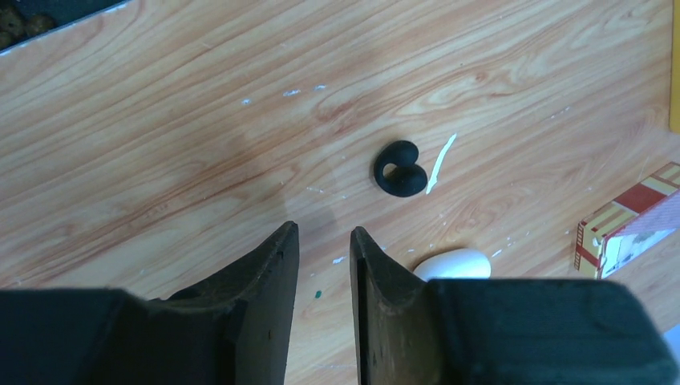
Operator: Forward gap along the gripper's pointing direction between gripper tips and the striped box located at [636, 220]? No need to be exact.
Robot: 6 cm
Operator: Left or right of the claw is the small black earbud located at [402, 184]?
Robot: Right
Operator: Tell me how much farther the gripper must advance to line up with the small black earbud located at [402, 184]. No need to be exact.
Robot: 2 cm
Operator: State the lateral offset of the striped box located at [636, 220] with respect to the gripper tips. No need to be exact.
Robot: 23 cm right
